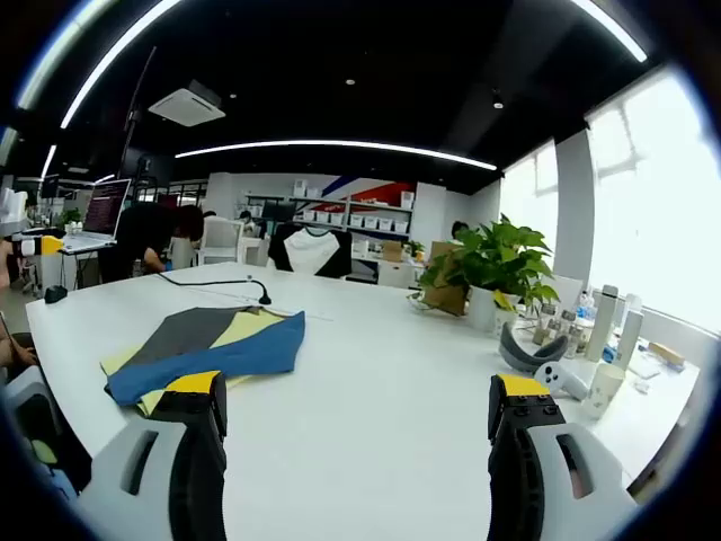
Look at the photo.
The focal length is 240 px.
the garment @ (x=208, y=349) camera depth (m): 0.32
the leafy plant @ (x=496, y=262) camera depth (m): 0.59
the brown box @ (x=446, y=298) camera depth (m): 0.83
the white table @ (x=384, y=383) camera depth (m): 0.34
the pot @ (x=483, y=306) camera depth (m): 0.63
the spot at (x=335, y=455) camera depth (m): 0.18
